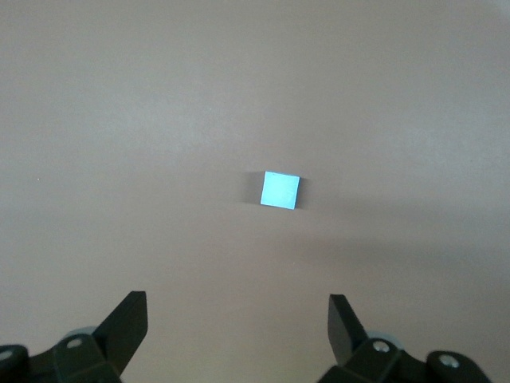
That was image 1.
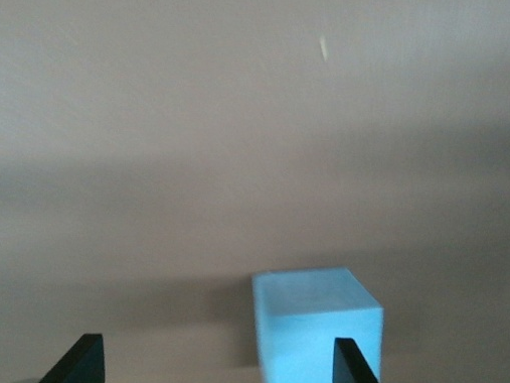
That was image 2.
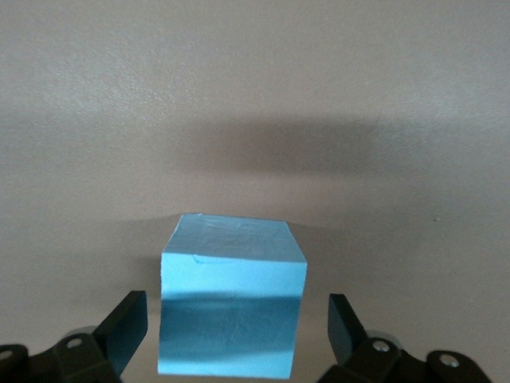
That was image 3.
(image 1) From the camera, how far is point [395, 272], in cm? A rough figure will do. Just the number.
62
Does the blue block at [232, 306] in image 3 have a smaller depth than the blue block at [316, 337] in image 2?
Yes
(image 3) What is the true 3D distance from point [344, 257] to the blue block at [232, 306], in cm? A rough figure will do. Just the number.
10
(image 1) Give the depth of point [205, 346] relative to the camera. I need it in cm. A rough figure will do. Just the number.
65
